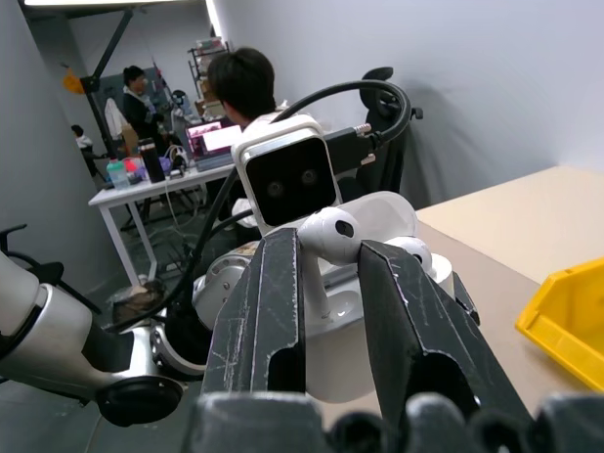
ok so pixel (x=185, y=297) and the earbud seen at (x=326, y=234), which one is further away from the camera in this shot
pixel (x=185, y=297)

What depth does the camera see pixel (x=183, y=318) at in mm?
293

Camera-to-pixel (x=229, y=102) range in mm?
1173

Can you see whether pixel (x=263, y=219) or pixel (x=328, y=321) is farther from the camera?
pixel (x=263, y=219)

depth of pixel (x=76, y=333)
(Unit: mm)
273

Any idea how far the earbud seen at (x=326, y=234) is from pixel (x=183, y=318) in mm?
229

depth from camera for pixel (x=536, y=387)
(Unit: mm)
330

